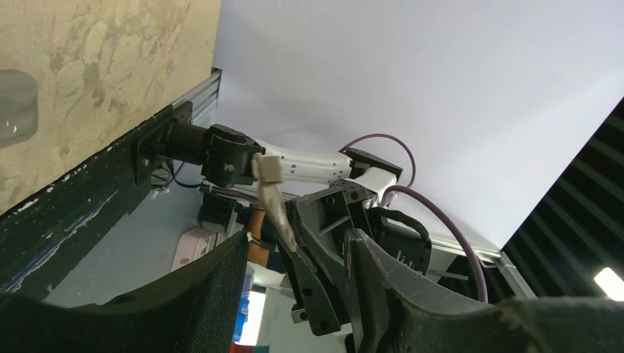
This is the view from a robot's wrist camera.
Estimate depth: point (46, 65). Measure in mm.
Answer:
around 243 millimeters
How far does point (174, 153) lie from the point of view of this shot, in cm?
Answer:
around 49.0 centimeters
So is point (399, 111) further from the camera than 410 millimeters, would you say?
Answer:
yes
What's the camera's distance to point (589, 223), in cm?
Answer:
around 205.1 centimeters
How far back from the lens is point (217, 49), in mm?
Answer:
around 719 millimeters
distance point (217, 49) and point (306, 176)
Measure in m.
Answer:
around 0.390 meters
